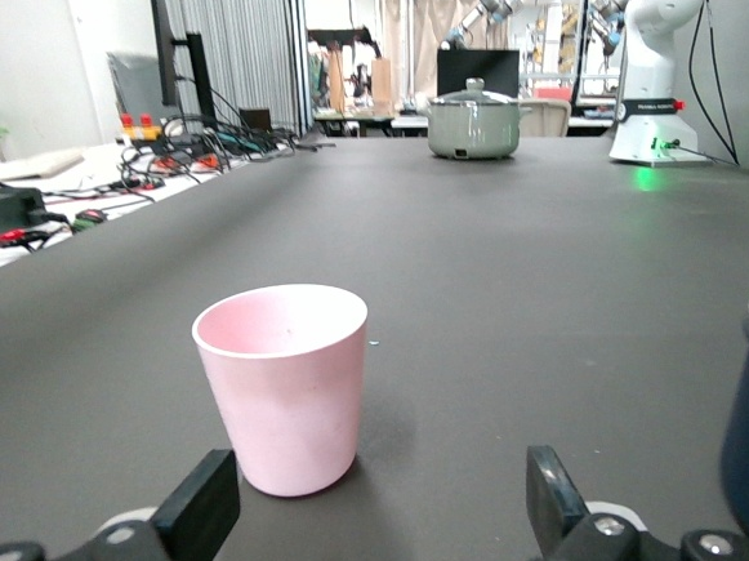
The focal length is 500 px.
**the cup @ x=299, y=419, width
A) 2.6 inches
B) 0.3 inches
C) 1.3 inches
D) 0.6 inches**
A)

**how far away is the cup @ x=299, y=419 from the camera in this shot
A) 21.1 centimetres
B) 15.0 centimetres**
A)

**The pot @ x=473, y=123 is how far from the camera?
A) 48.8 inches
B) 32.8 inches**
A)

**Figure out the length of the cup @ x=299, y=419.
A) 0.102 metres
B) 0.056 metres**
A)

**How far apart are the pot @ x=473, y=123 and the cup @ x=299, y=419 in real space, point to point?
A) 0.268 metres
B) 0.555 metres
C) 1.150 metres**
C)

